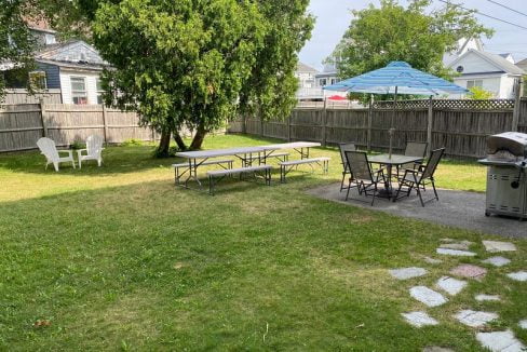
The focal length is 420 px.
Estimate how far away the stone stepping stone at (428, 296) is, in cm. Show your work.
Edges: (410, 288), (443, 303)
Real size ≈ 31.8 cm
Size in pixels = sqrt((443 - 410)^2 + (303 - 288)^2) = 36 px
Distance = focal length * real size / size in pixels = 420 * 31.8 / 36 = 371.0 cm
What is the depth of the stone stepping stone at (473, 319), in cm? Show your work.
Edges: (454, 315), (494, 321)
Real size ≈ 31.0 cm
Size in pixels = sqrt((494 - 454)^2 + (321 - 315)^2) = 40 px
Distance = focal length * real size / size in pixels = 420 * 31.0 / 40 = 325.5 cm
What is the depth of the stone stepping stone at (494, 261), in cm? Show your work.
Edges: (482, 261), (510, 261)
Real size ≈ 29.9 cm
Size in pixels = 510 - 482 = 28 px
Distance = focal length * real size / size in pixels = 420 * 29.9 / 28 = 448.5 cm
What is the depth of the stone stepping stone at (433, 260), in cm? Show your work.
Edges: (423, 258), (441, 263)
Real size ≈ 20.3 cm
Size in pixels = sqrt((441 - 423)^2 + (263 - 258)^2) = 19 px
Distance = focal length * real size / size in pixels = 420 * 20.3 / 19 = 448.7 cm
